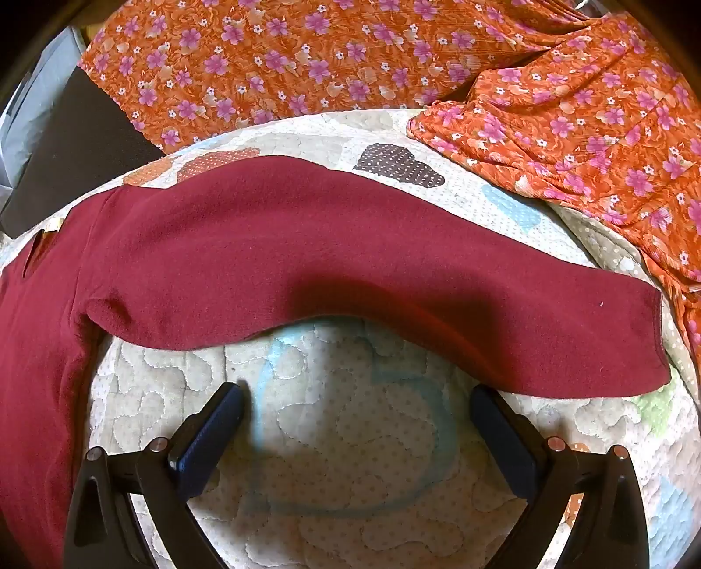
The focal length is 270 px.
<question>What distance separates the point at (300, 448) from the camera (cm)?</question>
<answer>9.5 centimeters.</answer>
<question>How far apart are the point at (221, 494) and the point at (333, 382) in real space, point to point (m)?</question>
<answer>roughly 0.070 meters</answer>
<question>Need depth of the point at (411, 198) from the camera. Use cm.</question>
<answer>About 15.7 centimeters.</answer>
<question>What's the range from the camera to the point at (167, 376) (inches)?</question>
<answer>Close to 4.1 inches.</answer>
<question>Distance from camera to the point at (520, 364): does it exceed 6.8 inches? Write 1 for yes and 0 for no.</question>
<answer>0</answer>
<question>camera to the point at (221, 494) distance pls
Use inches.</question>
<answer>Approximately 3.2 inches.</answer>
